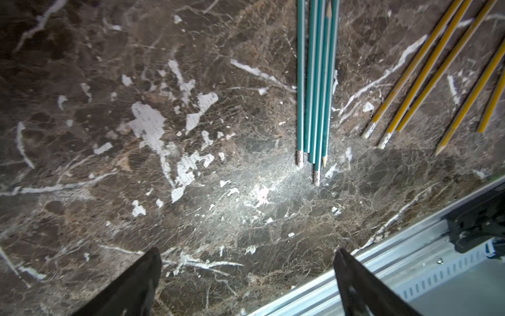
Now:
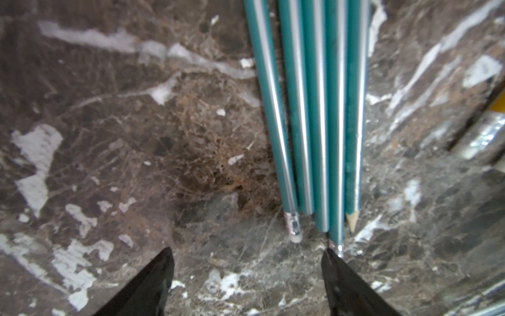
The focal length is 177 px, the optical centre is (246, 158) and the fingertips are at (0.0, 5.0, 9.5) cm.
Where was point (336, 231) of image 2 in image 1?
[318, 165]
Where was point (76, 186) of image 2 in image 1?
[212, 122]
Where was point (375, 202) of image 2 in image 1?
[334, 156]
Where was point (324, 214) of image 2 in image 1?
[314, 153]
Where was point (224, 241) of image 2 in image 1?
[267, 165]
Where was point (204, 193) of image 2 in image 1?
[265, 136]
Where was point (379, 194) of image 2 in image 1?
[335, 152]
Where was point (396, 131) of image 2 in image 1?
[342, 123]
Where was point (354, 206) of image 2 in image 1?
[326, 152]
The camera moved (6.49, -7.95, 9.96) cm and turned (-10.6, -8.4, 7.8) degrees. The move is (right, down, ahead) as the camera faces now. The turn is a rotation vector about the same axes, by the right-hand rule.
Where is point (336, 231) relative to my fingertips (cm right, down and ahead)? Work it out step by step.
In image 1: (318, 165)
Lens distortion: small
Corrected for the turn = (318, 165) rotated by (10.6, 8.4, -7.8) degrees = (350, 119)
Shift in y = 119 - 231 = -112 px
Pixels from centre = 119 - 158 = -39 px
Depth = (focal length * move down - pixels from centre * move ahead) / shift = (177 * (-7.95) - (-39) * 9.96) / (-112) = (-1407.15 - (-388.44)) / (-112) = -1018.71 / (-112) = 9.1 cm
Right of the camera: about 4.6 cm
Down from the camera: about 3.5 cm
From the fingertips = (right, down, depth) - fingertips = (4.6, 3.5, 9.1) - (0.0, 5.0, 9.5) = (4.6, -1.5, -0.4) cm
Is that point where the fingertips would close? maybe
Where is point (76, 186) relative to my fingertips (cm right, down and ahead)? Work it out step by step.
In image 1: (212, 122)
Lens distortion: small
Corrected for the turn = (212, 122) rotated by (10.6, 8.4, -7.8) degrees = (230, 91)
Shift in x = 230 - 76 = 154 px
Pixels from centre = 230 - 246 = -16 px
Depth = (focal length * move right - pixels from centre * move ahead) / shift = (177 * 6.49 - (-16) * 9.96) / 154 = (1148.73 - (-159.36)) / 154 = 1308.09 / 154 = 8.5 cm
Right of the camera = (x - centre x) * depth / focal length = (76 - 246) * 8.5 / 177 = -8.2 cm
Down from the camera = (y - centre y) * depth / focal length = (186 - 158) * 8.5 / 177 = 1.3 cm
From the fingertips = (right, down, depth) - fingertips = (-8.2, 1.3, 8.5) - (0.0, 5.0, 9.5) = (-8.2, -3.7, -1.0) cm
Is that point where the fingertips would close? no
